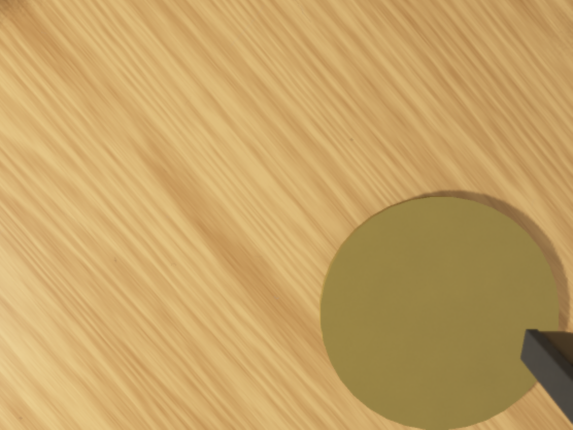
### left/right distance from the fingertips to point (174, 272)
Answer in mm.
Roughly 29 mm left for point (174, 272).

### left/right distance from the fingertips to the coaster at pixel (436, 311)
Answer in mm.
Roughly 76 mm right for the coaster at pixel (436, 311).

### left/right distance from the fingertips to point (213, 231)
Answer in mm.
Roughly 13 mm left for point (213, 231).

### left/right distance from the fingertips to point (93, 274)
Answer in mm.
Roughly 63 mm left for point (93, 274).

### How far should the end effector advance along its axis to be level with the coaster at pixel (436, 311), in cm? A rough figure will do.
That'd be 10 cm.

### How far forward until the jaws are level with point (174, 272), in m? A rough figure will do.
About 0.11 m along the axis.

